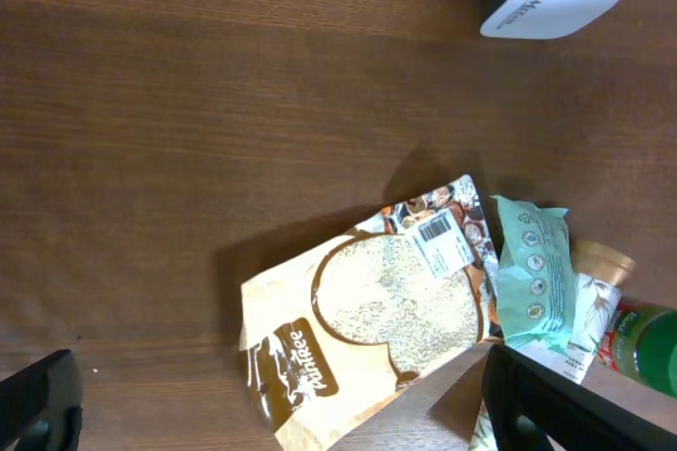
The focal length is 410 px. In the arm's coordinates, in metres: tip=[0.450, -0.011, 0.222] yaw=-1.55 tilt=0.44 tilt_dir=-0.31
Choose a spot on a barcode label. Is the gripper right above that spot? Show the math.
Barcode label: at (431, 229)
Going straight down, the gripper lands at: (238, 257)
Error right in the picture ≈ 0.157 m
Error up in the picture ≈ 0.023 m
Picture right, in the arm's axes = (cos(yaw), sin(yaw)) = (cos(-1.55), sin(-1.55)) = (0.021, -1.000)
Picture up, in the arm's axes = (-sin(yaw), cos(yaw)) = (1.000, 0.021)
Move = error right × picture right + error up × picture up = 0.157 × (0.021, -1.000) + 0.023 × (1.000, 0.021) = (0.026, -0.157) m
Goal = tip + move = (0.450, -0.011) + (0.026, -0.157) = (0.476, -0.168) m
Length of the move = √(0.026² + (-0.157)²) = 0.159 m
Lined up (within 0.02 m)? 0.159 ≥ 0.02, so no
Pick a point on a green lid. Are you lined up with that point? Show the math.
Green lid: at (661, 346)
Going straight down, the gripper lands at: (238, 257)
Error right in the picture ≈ 0.311 m
Error up in the picture ≈ -0.061 m
Picture right, in the arm's axes = (cos(yaw), sin(yaw)) = (cos(-1.55), sin(-1.55)) = (0.021, -1.000)
Picture up, in the arm's axes = (-sin(yaw), cos(yaw)) = (1.000, 0.021)
Move = error right × picture right + error up × picture up = 0.311 × (0.021, -1.000) + (-0.061) × (1.000, 0.021) = (-0.054, -0.312) m
Goal = tip + move = (0.450, -0.011) + (-0.054, -0.312) = (0.396, -0.323) m
Length of the move = √((-0.054)² + (-0.312)²) = 0.317 m
Lined up (within 0.02 m)? 0.317 ≥ 0.02, so no
